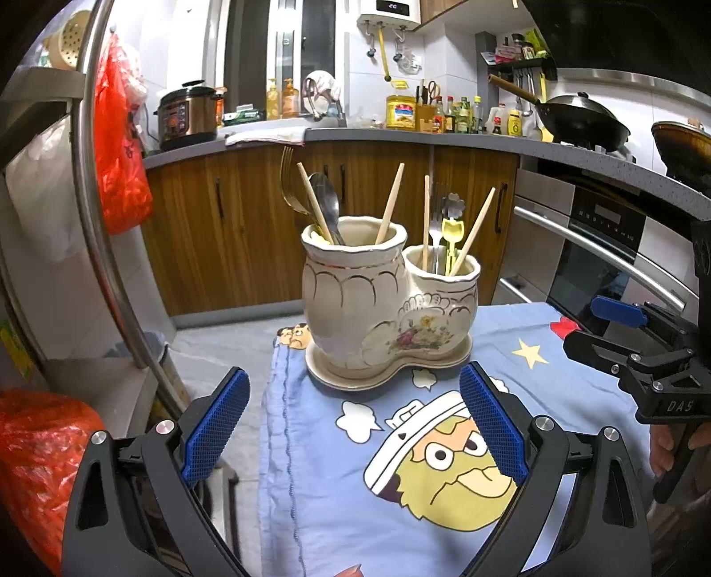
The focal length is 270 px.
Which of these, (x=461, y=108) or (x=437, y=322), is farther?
(x=461, y=108)

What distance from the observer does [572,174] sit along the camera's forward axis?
1.496 ft

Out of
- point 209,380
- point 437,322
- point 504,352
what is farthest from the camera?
point 209,380

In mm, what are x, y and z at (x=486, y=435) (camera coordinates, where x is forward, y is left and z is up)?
(82, -48, -52)

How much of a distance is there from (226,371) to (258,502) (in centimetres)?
88.3

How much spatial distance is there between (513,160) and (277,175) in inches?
30.65

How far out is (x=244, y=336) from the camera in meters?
1.10

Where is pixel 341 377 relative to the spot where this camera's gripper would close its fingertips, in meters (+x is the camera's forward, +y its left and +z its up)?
(0.123, 0.014, -0.045)

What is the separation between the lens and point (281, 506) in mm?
152

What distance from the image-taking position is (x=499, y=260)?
73.5cm

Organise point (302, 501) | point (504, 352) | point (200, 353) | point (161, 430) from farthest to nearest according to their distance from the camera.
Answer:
point (200, 353) > point (504, 352) > point (302, 501) > point (161, 430)

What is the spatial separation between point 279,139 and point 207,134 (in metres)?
0.37

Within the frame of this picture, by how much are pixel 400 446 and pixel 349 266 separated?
156 millimetres

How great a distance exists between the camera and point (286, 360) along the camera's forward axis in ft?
0.95

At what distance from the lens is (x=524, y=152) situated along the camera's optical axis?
517mm

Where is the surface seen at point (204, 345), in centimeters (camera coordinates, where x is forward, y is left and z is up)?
(103.1, 64.9, -22.5)

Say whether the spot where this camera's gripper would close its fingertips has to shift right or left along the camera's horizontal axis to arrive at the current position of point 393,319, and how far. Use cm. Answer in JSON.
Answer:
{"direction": "right", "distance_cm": 3.0}

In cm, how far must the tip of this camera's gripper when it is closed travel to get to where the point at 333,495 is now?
12.4

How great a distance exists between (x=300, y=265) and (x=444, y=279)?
3.070 ft

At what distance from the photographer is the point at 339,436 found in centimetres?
21.5

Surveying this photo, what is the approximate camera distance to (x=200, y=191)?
2.737 ft

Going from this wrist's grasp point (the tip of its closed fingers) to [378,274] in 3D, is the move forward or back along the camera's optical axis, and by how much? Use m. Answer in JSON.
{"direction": "forward", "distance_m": 0.068}

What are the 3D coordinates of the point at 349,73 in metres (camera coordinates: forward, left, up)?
(1.174, 0.037, 1.235)

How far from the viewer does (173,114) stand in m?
0.70

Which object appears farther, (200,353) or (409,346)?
(200,353)

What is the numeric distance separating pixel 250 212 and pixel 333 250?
0.88m

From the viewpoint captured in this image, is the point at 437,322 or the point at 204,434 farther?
the point at 437,322
